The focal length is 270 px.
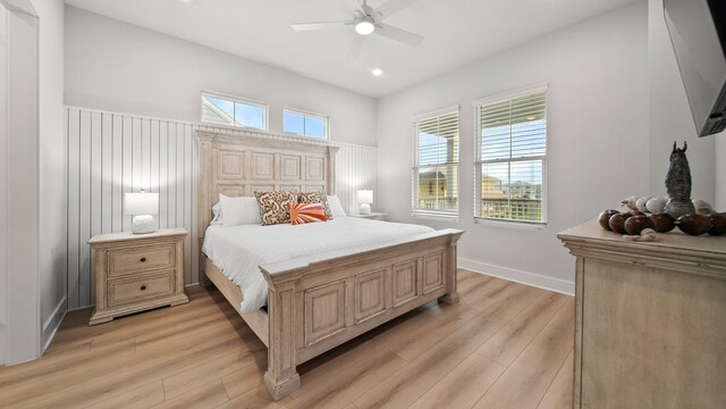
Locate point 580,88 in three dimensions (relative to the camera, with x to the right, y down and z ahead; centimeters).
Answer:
(234, -125, 292)

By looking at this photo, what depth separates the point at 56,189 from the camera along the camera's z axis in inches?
93.7

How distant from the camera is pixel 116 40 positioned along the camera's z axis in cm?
285

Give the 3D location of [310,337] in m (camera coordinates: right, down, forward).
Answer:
(-0.33, 0.84, 1.72)

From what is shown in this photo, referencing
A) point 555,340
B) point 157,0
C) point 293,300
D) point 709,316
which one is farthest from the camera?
point 157,0

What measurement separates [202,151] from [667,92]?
4481mm

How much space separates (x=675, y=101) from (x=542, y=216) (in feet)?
4.90

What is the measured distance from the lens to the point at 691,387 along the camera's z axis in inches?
32.2

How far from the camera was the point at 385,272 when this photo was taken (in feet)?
7.11

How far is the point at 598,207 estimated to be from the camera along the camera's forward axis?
2836 millimetres

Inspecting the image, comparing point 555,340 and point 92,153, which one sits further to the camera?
point 92,153

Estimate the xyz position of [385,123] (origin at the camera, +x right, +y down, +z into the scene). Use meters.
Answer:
(0.42, -1.55, 5.16)

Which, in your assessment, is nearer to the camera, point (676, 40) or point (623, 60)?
point (676, 40)

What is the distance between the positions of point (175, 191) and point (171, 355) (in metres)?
1.94

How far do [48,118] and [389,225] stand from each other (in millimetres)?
3008

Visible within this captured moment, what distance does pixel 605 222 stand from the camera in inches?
44.3

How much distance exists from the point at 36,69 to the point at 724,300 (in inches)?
143

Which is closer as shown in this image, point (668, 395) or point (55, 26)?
point (668, 395)

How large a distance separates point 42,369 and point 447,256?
10.3 ft

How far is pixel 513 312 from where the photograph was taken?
8.38ft

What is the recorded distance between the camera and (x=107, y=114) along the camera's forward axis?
278cm

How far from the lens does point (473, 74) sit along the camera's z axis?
12.5ft

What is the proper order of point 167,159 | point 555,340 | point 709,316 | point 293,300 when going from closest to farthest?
1. point 709,316
2. point 293,300
3. point 555,340
4. point 167,159
